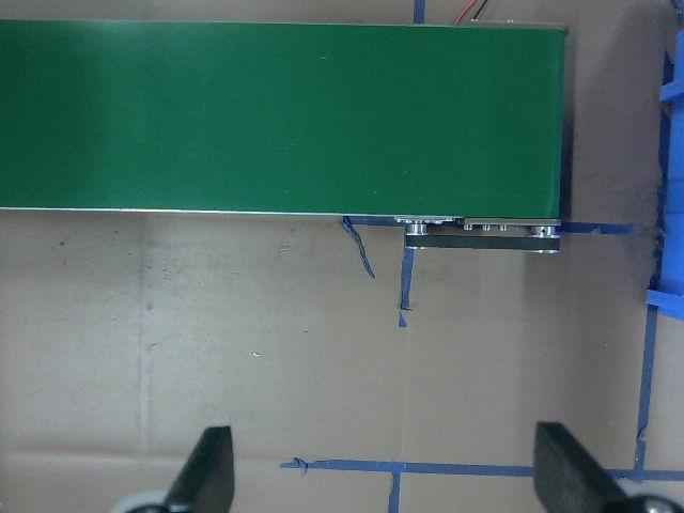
1. How much more remote from the camera is the point at (14, 299) than the point at (385, 72)? I need it in mm. Roughly is fine. Just the number.
80
2. What's the camera's distance to the point at (432, 99)? I need it in mm. Roughly is fine. Just the number.
398
3. For the point at (203, 455) and the point at (75, 45), whose distance to the camera is larger?
point at (75, 45)
4. I'd like to know the distance between the point at (203, 455) and the point at (385, 72). I need it in mm. Roughly is fine. Just the number.
341
5. From this vantage point, how far off is the point at (449, 418)? I need it in mm. Roughly is fine. Just the number.
484
6. From this vantage point, how far off is the point at (130, 410)? I need it in mm. Roughly is fine. Just the number.
483
7. Estimate how far the point at (432, 99) lies from the point at (449, 418) in the physical scene. I need it in mm. Roughly is fine. Just the number.
297
